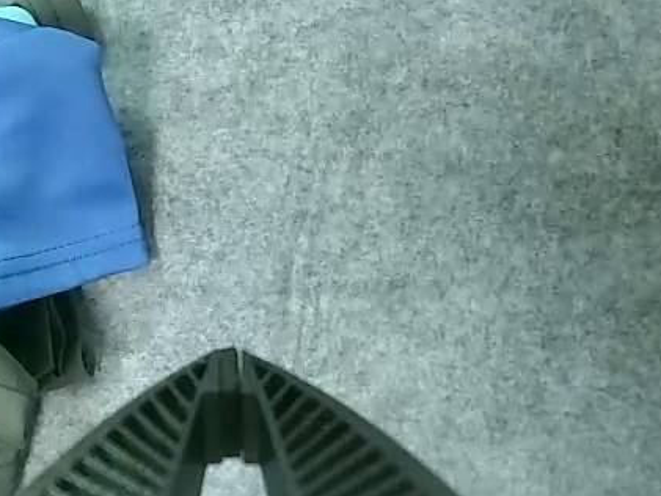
camera to the surface at (642, 269) distance pls
Reply in plain English. Answer: The estimated depth of the surface at (642, 269) from the camera is 27.2 cm.
How far apart, point to point, are the surface at (642, 269) and the surface at (324, 272)? Reply in plain English. Answer: The Euclidean distance from the surface at (642, 269) to the surface at (324, 272) measures 11.8 cm.
What's the distance from my viewpoint to the surface at (518, 449)? Reply in plain English. Answer: The surface at (518, 449) lies at roughly 27.1 cm from the camera.
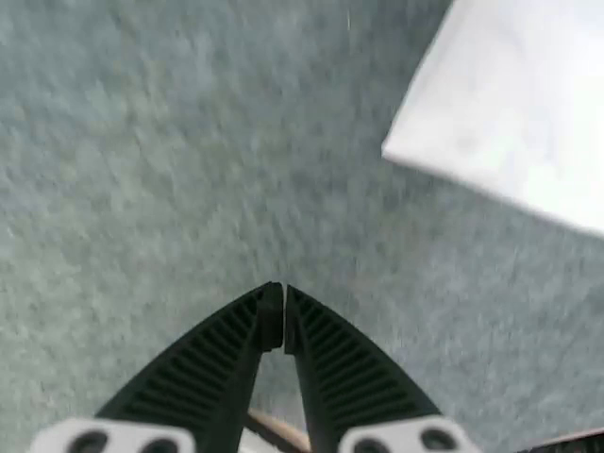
camera to the white shirt located at (509, 113) distance pls
Reply in plain English. Answer: The estimated depth of the white shirt located at (509, 113) from the camera is 20.4 cm.
How far apart, point to point, are the white shirt located at (509, 113) and the surface at (468, 95)? Reply in plain English. Answer: The Euclidean distance from the white shirt located at (509, 113) to the surface at (468, 95) measures 2.2 cm.
What's the distance from my viewpoint to the surface at (461, 107)? Reply in plain English. Answer: The surface at (461, 107) lies at roughly 20.0 cm from the camera.
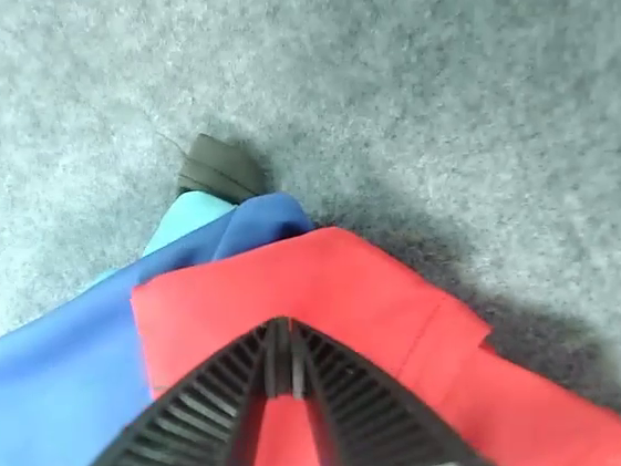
camera to the surface at (594, 19) distance pls
Reply in plain English. Answer: The estimated depth of the surface at (594, 19) from the camera is 16.2 cm.
How far apart, point to point, are the surface at (321, 195) and the surface at (73, 327)? Reply in plain English. Answer: The Euclidean distance from the surface at (321, 195) to the surface at (73, 327) measures 10.0 cm.
What's the distance from my viewpoint to the surface at (616, 255)? Reply in plain English. Answer: The surface at (616, 255) lies at roughly 18.0 cm from the camera.
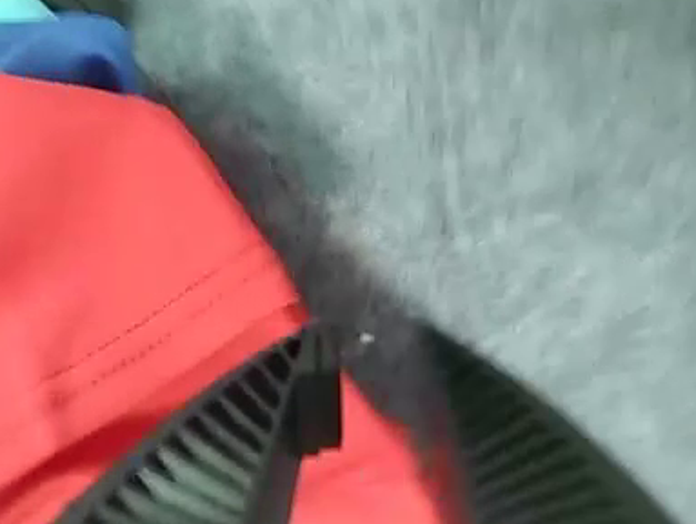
camera to the red shirt located at (24, 297) distance pls
Reply in plain English. Answer: The estimated depth of the red shirt located at (24, 297) from the camera is 19.2 cm.
How far apart, point to point, are the red shirt located at (24, 297) and the blue shirt located at (71, 50)? Reply in plain English. Answer: The Euclidean distance from the red shirt located at (24, 297) to the blue shirt located at (71, 50) measures 6.8 cm.
What's the distance from my viewpoint to the surface at (295, 248)? Reply in plain English. Answer: The surface at (295, 248) lies at roughly 26.1 cm from the camera.
